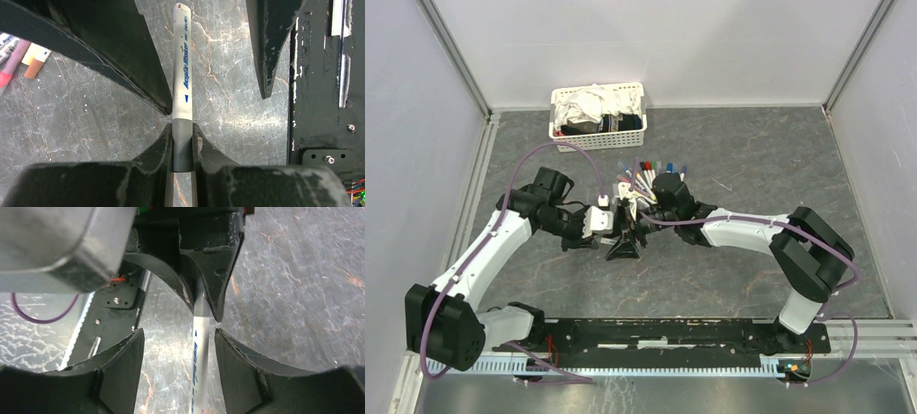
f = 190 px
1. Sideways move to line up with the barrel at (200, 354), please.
1.6 cm to the right
